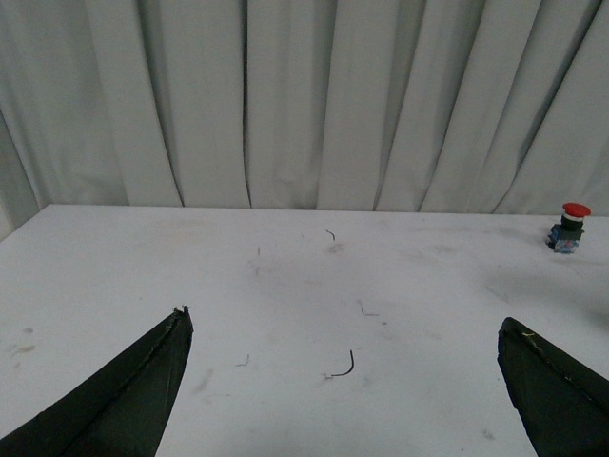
[request] Figure out whether the point at 293,274 or the point at 306,361 is nearer the camera. Tell me briefly.
[reply] Closer: the point at 306,361
[request] distance from the point at 601,306 to the point at 76,138? Tell me briefly.
[reply] Straight line: 815mm.
[request] What is the distance between the camera and the point at 76,138? Tell me briefly.
[reply] 610mm, roughly.
[request] Tell me how far into the scene the point at 561,327 sits, measured from the camera. Tell me briefly.
[reply] 467mm.
[request] In this picture, how far from the camera is the point at 542,417? Tell me briefly.
[reply] 83mm, roughly.
